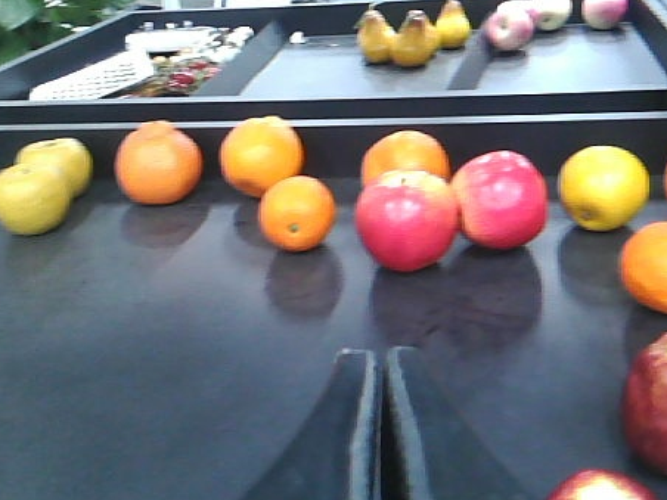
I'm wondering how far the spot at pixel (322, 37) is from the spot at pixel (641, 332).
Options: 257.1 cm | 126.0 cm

126.0 cm

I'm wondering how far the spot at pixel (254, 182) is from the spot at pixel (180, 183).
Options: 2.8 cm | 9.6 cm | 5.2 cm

9.6 cm

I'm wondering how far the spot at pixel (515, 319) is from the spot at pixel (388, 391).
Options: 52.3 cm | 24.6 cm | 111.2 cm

52.3 cm

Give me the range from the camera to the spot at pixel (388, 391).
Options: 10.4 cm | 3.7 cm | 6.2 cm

10.4 cm

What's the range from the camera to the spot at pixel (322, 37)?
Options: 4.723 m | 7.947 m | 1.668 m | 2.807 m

1.668 m

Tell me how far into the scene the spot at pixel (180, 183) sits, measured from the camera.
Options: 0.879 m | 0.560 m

0.879 m

